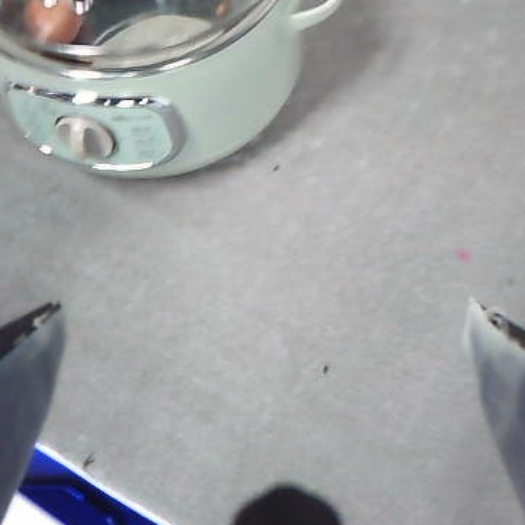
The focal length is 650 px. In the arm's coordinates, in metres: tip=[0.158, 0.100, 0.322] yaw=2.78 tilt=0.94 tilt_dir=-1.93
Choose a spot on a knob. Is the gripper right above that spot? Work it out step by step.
Knob: at (87, 138)
Where the gripper would land: (274, 514)
Offset right in the picture ≈ -0.128 m
Offset up in the picture ≈ 0.220 m
Picture right, in the arm's axes = (cos(yaw), sin(yaw)) = (cos(2.78), sin(2.78)) = (-0.935, 0.354)
Picture up, in the arm's axes = (-sin(yaw), cos(yaw)) = (-0.354, -0.935)
Move = offset right × picture right + offset up × picture up = -0.128 × (-0.935, 0.354) + 0.220 × (-0.354, -0.935) = (0.042, -0.251) m
New position = tip + move = (0.158, 0.100) + (0.042, -0.251) = (0.200, -0.151) m
Distance to move = √(0.042² + (-0.251)²) = 0.254 m
Lined up (within 0.02 m)? 0.254 ≥ 0.02, so no
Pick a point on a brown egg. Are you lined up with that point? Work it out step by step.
Brown egg: at (55, 25)
Where the gripper would land: (274, 514)
Offset right in the picture ≈ -0.170 m
Offset up in the picture ≈ 0.328 m
Picture right, in the arm's axes = (cos(yaw), sin(yaw)) = (cos(2.78), sin(2.78)) = (-0.935, 0.354)
Picture up, in the arm's axes = (-sin(yaw), cos(yaw)) = (-0.354, -0.935)
Move = offset right × picture right + offset up × picture up = -0.170 × (-0.935, 0.354) + 0.328 × (-0.354, -0.935) = (0.043, -0.367) m
New position = tip + move = (0.158, 0.100) + (0.043, -0.367) = (0.201, -0.267) m
Distance to move = √(0.043² + (-0.367)²) = 0.370 m
Lined up (within 0.02 m)? 0.370 ≥ 0.02, so no
